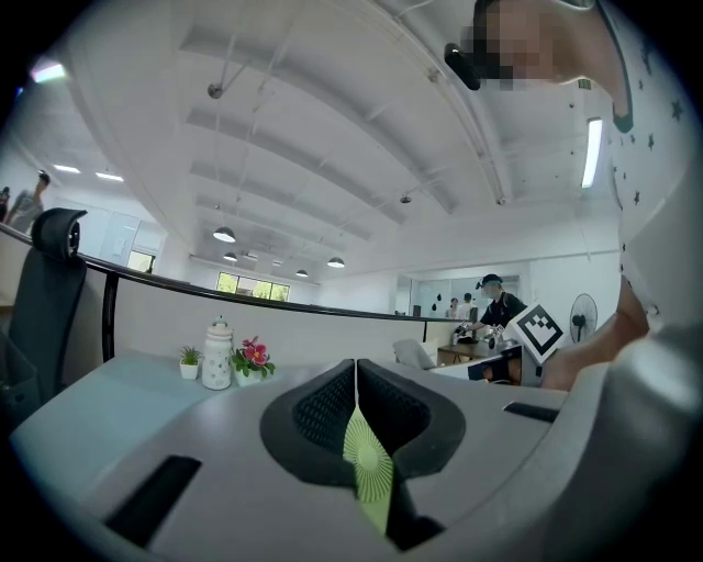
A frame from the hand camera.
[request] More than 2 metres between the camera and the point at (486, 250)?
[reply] yes
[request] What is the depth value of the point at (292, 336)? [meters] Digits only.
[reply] 0.64
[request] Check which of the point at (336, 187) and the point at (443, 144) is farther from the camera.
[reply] point at (336, 187)
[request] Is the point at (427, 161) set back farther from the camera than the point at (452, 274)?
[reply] no
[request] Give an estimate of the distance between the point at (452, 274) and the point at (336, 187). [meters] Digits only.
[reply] 4.05
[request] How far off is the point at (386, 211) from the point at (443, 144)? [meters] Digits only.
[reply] 2.16
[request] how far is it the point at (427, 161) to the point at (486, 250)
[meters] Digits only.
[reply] 2.13
